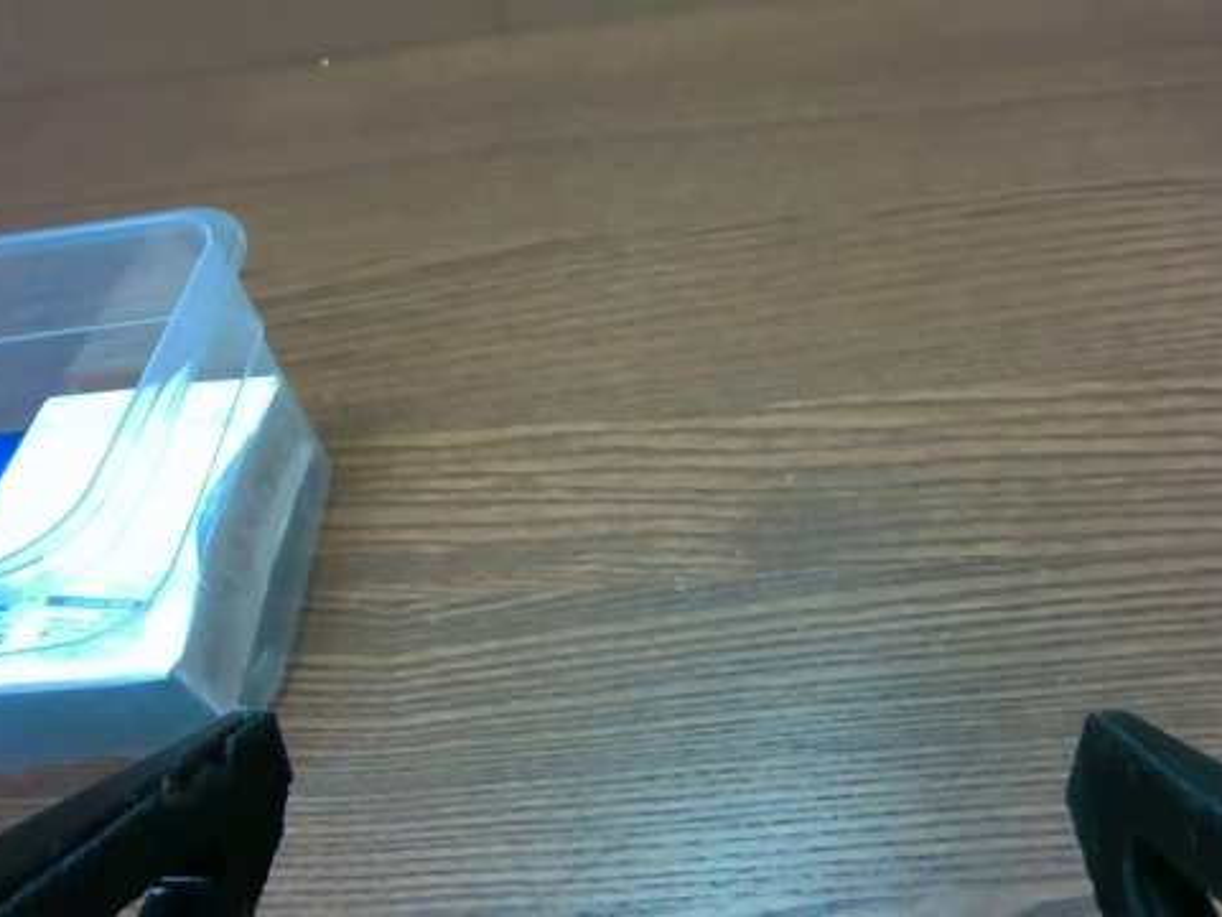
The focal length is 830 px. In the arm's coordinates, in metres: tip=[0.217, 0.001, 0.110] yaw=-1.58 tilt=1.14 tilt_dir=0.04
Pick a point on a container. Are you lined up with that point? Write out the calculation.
Container: at (54, 436)
Going straight down, the gripper lands: below the picture
Gap right in the picture ≈ -0.208 m
Gap up in the picture ≈ 0.139 m
Picture right, in the arm's axes = (cos(yaw), sin(yaw)) = (cos(-1.58), sin(-1.58)) = (-0.009, -1.000)
Picture up, in the arm's axes = (-sin(yaw), cos(yaw)) = (1.000, -0.009)
Move = gap right × picture right + gap up × picture up = -0.208 × (-0.009, -1.000) + 0.139 × (1.000, -0.009) = (0.141, 0.207) m
Target = tip + move = (0.217, 0.001) + (0.141, 0.207) = (0.358, 0.208) m
Distance to move = √(0.141² + 0.207²) = 0.250 m
Lined up (within 0.02 m)? 0.250 ≥ 0.02, so no
